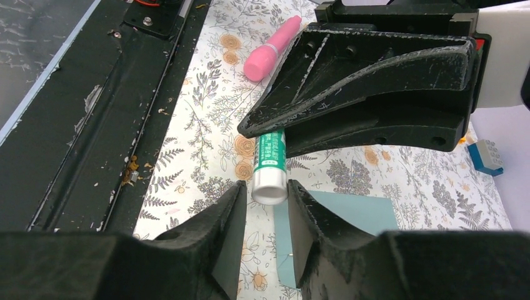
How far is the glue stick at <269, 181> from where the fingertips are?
1.0 cm.
